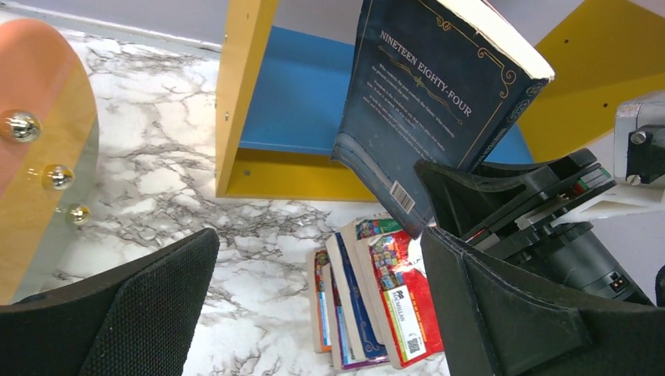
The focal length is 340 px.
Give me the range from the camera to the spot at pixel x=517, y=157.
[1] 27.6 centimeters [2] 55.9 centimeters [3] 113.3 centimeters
2
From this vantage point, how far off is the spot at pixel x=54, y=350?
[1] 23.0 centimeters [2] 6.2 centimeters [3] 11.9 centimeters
2
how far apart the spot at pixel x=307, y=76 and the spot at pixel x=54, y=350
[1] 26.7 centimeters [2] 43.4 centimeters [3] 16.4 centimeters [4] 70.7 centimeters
2
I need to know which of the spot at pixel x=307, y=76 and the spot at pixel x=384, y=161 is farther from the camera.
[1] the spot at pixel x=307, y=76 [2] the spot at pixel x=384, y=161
1
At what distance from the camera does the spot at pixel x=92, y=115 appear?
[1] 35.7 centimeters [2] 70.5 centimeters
1
